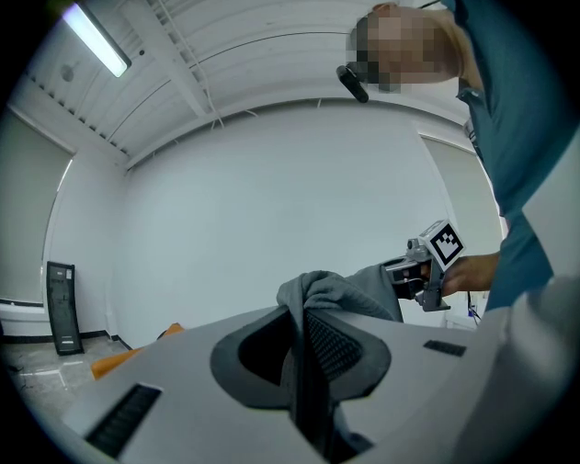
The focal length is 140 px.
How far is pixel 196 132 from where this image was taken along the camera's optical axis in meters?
1.305

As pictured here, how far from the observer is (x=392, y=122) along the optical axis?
0.935m

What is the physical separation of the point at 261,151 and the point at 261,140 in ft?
0.459

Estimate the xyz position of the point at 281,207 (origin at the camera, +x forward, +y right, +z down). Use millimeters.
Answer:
(908, -55, -165)

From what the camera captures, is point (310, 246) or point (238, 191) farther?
point (238, 191)

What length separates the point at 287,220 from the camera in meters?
0.883

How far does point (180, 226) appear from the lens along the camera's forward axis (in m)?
1.010

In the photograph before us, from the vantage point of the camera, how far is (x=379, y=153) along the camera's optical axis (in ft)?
2.892

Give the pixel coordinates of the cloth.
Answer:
(312, 301)

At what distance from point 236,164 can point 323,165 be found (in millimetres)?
705

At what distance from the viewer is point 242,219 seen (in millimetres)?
935

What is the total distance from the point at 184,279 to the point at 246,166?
40.40 inches

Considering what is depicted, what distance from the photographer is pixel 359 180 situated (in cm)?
86.1

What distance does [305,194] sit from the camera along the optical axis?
0.902 meters

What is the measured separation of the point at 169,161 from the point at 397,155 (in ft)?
7.824

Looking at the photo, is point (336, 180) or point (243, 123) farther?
point (243, 123)

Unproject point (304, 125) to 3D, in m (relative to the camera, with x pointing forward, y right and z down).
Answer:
(1.046, 0.128, -0.946)
